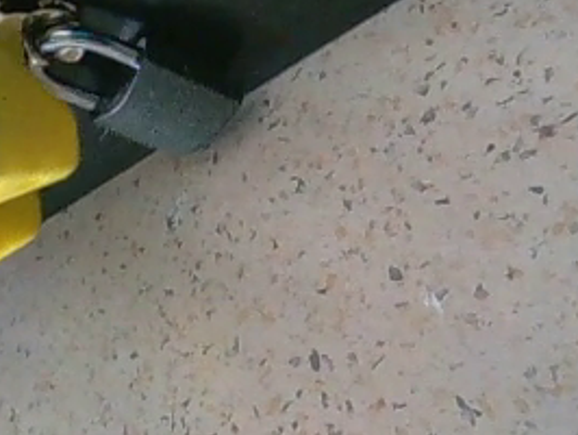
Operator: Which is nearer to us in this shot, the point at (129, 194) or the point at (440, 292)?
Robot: It looks like the point at (440, 292) is nearer.
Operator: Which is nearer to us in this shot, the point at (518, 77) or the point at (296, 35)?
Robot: It looks like the point at (518, 77) is nearer.
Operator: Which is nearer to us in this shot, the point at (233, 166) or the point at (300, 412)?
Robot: It looks like the point at (300, 412) is nearer.
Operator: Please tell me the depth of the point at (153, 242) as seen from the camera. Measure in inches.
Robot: Roughly 9.6 inches.
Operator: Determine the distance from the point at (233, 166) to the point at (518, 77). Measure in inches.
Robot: About 3.2 inches apart.
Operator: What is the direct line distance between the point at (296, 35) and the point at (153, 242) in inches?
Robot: It comes to 2.8 inches.
